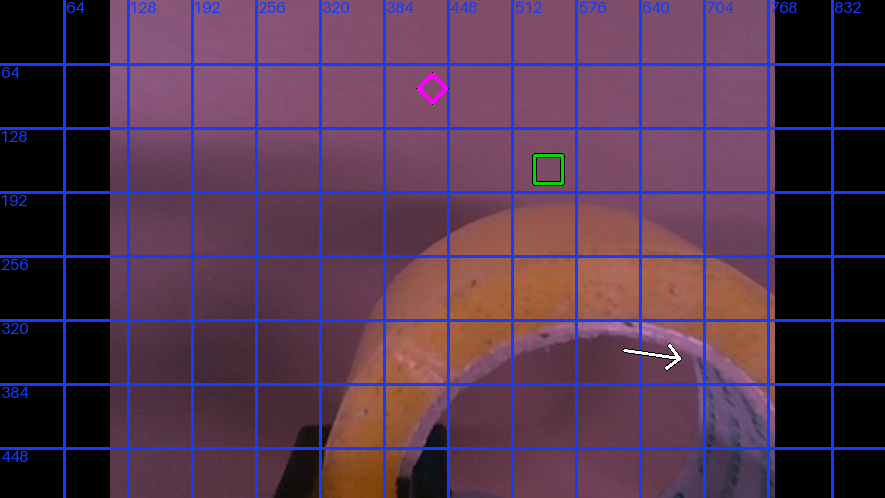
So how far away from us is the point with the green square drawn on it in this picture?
About 27.6cm
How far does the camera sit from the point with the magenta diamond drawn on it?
About 27.7cm
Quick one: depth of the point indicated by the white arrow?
About 28.2cm
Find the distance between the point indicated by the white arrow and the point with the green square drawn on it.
About 9.2cm
